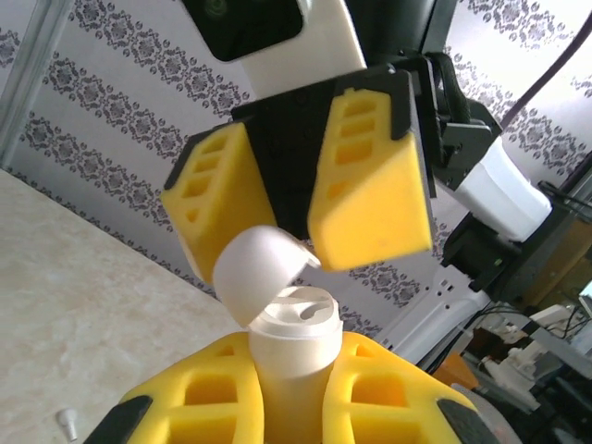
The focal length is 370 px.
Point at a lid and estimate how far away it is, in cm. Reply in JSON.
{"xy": [262, 261], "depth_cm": 7.6}
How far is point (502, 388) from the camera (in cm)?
118.6
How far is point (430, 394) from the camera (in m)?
0.065
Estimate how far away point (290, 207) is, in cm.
17.3
